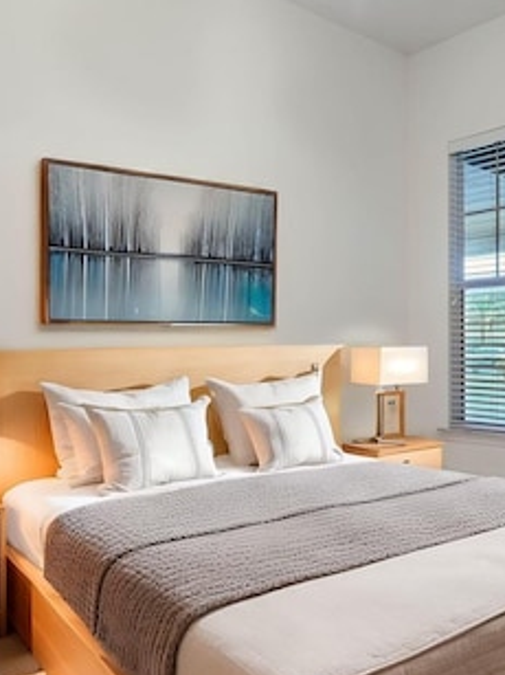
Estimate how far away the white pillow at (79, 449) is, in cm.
260.7
